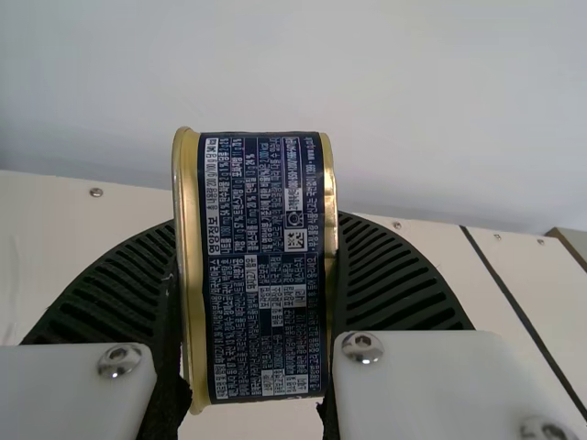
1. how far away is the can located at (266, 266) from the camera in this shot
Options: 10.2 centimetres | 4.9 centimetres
10.2 centimetres
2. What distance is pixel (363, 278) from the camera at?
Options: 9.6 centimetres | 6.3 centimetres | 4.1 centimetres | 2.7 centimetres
9.6 centimetres
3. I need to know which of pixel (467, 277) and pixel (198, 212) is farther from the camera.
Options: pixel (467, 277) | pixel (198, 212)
pixel (467, 277)
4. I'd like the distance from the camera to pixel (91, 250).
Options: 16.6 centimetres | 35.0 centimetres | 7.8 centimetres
35.0 centimetres
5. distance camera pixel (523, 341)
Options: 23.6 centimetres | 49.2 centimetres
49.2 centimetres
